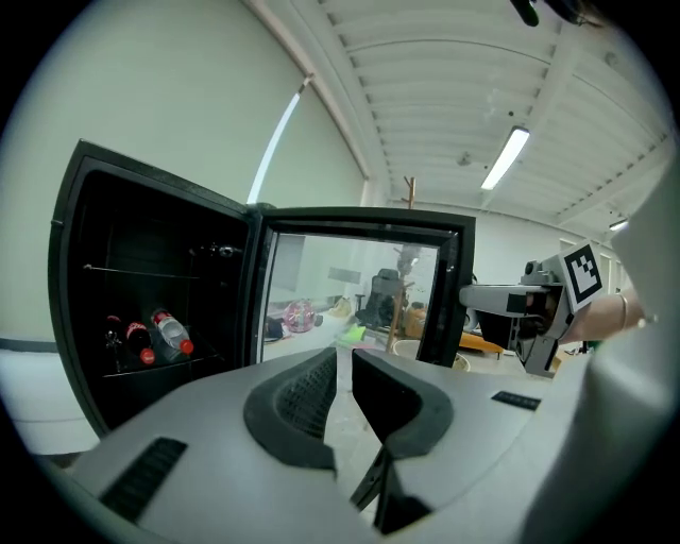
I'm trying to figure out if the spot at (390, 147) or the spot at (492, 265) is closer to the camera. Which? Tell me briefly. Should be the spot at (390, 147).
I want to know how far the spot at (429, 252) is from the spot at (378, 190). [m] Answer in a sentence. It's about 2.8 m.
Give me the direct distance from the spot at (401, 279) to the spot at (396, 163). [m] Answer in a sentence. My estimate is 2.9 m.
What's the z-distance of the spot at (429, 252) from the camera? [m] Answer in a sentence. That's 0.2 m.
Camera-to-spot at (396, 163) range? [m] Tell me briefly. Estimated at 2.4 m.
Where along the depth axis is the spot at (273, 126), counting from the camera? [m] Tell me briefly. 0.8 m, roughly.
distance the spot at (273, 126) and the spot at (492, 265)
[m] Answer in a sentence. That's roughly 4.1 m.
